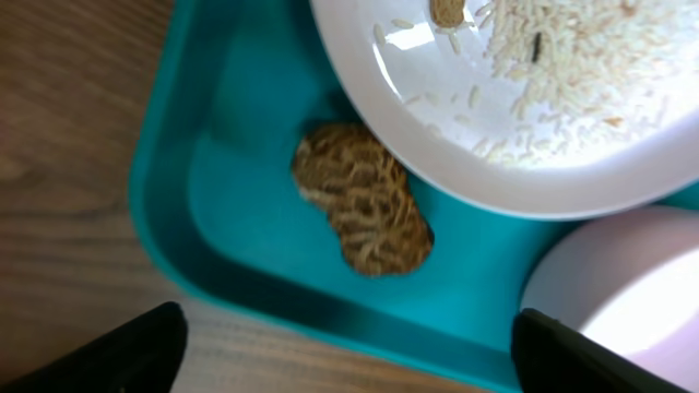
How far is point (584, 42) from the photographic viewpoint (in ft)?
0.412

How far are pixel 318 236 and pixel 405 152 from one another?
5.2 cm

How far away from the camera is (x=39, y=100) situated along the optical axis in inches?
4.90

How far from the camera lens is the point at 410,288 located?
0.166 meters

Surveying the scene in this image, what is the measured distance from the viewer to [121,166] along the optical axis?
5.34 inches

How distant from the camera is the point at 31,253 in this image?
0.147 meters

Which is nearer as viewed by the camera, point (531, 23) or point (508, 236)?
point (531, 23)

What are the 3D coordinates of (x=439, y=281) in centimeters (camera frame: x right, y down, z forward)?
(4.1, 3.9, 16.6)

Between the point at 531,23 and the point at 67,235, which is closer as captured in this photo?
the point at 531,23

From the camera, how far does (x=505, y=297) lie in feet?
0.565

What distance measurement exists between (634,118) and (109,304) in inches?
9.31

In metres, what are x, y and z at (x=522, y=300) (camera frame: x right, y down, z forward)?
(0.083, 0.049, 0.169)

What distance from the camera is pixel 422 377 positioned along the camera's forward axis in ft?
0.627

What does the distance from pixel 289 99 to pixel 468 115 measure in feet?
0.218

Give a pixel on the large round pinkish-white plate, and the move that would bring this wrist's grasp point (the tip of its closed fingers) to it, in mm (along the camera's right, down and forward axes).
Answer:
[437, 131], offset (34, -59, 39)

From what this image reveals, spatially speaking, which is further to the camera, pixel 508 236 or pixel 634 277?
pixel 508 236

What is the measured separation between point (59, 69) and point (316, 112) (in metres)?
0.089

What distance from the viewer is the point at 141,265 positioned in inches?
6.04
